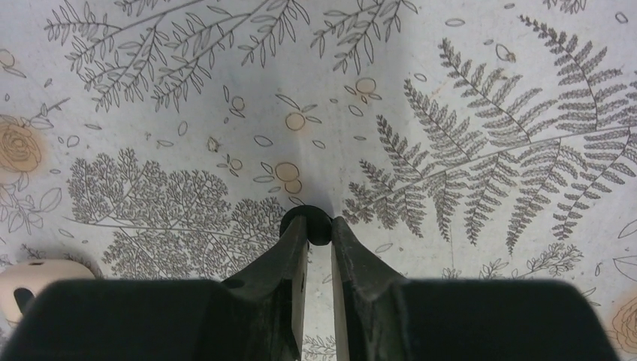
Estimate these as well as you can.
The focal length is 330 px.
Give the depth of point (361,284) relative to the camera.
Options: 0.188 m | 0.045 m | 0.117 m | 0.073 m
0.073 m
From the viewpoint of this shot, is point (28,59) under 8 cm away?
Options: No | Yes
No
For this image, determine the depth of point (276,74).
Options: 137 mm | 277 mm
137 mm
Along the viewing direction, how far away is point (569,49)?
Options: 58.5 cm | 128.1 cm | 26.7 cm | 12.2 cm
12.2 cm
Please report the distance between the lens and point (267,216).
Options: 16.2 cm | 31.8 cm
16.2 cm
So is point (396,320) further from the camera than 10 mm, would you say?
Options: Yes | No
Yes
